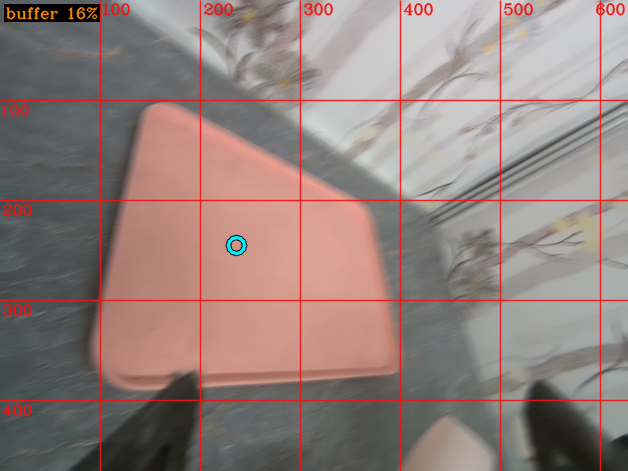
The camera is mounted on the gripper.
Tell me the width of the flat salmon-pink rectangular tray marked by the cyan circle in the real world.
I'd put it at 26.9 centimetres.

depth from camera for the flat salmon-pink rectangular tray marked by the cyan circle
Somewhere near 35.7 centimetres.

